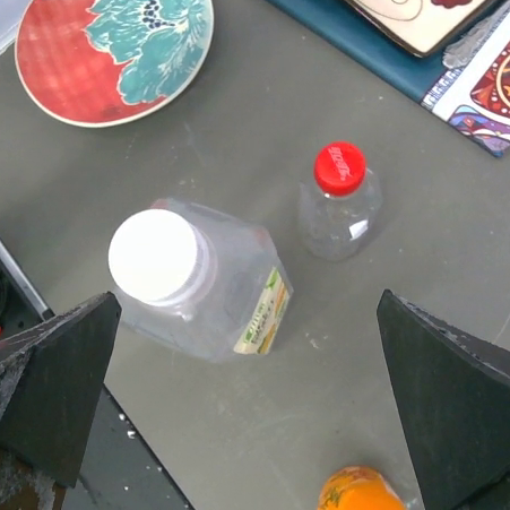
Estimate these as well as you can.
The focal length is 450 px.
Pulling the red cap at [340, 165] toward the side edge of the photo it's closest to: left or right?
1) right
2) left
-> 1
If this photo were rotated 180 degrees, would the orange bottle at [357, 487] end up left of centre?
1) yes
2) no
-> 1
